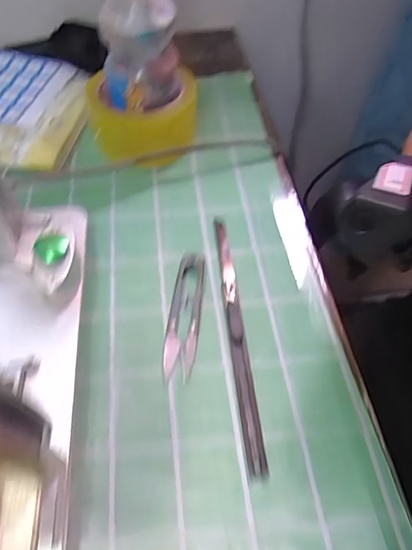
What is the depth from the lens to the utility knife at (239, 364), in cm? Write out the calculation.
Edge pixels: (215, 218), (260, 478)
True size across the view ≈ 18.6 cm
Size in pixels = √((260 - 215)² + (478 - 218)²) = 264 px
Focal length ≈ 430 px
Depth = focal length · true size / size in pixels = 430 · 18.6 / 264 = 30.3 cm
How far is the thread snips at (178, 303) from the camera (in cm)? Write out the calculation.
Edge pixels: (184, 254), (168, 381)
True size across the view ≈ 9.2 cm
Size in pixels = √((184 - 168)² + (381 - 254)²) = 128 px
Depth = focal length · true size / size in pixels = 430 · 9.2 / 128 = 30.9 cm
